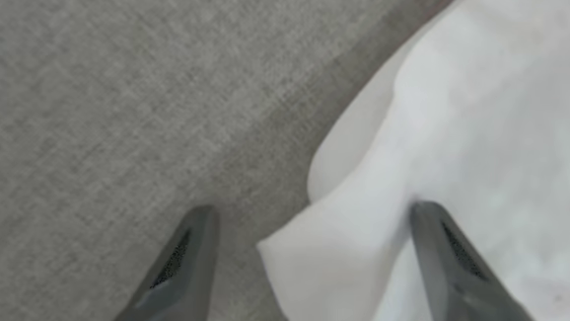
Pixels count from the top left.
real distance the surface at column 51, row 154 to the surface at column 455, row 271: 7.4 cm
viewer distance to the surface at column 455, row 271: 7.9 cm
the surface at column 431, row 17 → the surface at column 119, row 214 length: 7.4 cm
